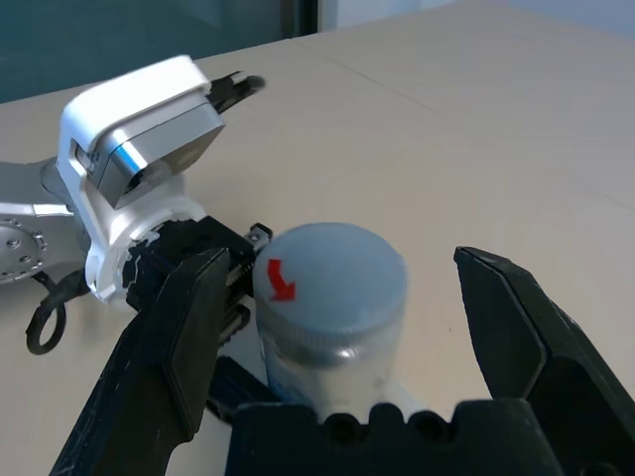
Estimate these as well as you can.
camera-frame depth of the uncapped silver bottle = Uncapped silver bottle not found
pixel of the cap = (331, 284)
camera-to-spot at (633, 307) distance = 28.9 centimeters
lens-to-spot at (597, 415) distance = 6.8 centimeters
